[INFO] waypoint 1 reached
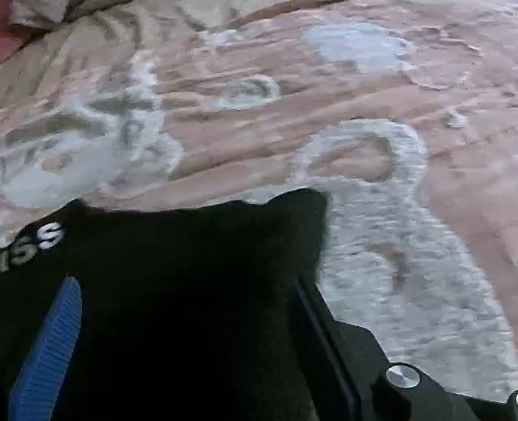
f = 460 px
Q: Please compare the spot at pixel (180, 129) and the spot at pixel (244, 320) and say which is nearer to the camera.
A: The spot at pixel (244, 320).
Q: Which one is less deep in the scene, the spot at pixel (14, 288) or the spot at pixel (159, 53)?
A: The spot at pixel (14, 288).
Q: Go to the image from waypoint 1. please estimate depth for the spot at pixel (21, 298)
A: Approximately 10.6 in.
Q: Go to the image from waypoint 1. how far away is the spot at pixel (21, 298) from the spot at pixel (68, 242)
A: Approximately 2.1 in.
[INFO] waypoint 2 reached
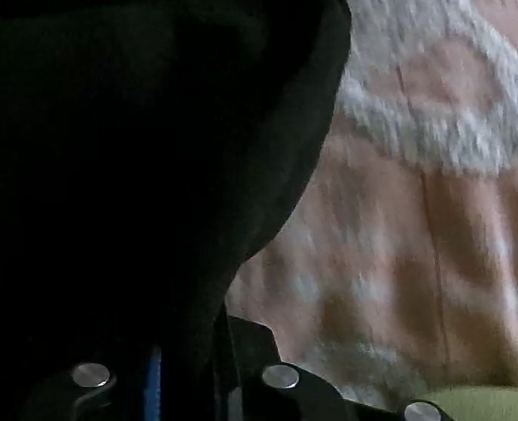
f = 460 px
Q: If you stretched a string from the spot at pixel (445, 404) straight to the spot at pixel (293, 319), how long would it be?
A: Approximately 2.6 in.
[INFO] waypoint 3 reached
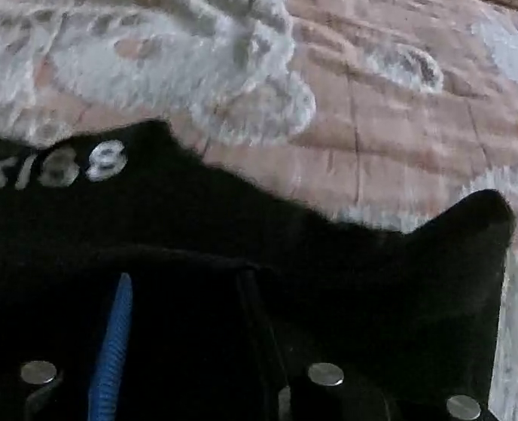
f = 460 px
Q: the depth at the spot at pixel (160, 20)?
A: Approximately 12.8 in.
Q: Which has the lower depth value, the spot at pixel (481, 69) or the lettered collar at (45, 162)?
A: The lettered collar at (45, 162).
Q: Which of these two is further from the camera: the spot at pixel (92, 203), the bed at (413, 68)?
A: The bed at (413, 68).
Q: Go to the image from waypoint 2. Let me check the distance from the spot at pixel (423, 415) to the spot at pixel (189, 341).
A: Approximately 1.9 in.
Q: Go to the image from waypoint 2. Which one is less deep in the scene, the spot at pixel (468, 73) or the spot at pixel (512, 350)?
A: The spot at pixel (512, 350).
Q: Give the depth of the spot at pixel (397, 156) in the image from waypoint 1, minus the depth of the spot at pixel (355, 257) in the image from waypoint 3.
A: 4.6 in.
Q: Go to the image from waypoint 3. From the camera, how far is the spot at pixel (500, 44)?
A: Approximately 13.8 in.
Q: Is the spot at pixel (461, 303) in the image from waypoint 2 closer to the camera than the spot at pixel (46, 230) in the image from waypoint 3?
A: Yes.
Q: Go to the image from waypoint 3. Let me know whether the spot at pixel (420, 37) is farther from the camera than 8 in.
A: Yes.
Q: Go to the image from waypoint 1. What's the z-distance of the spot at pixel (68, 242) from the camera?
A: Approximately 11.8 in.
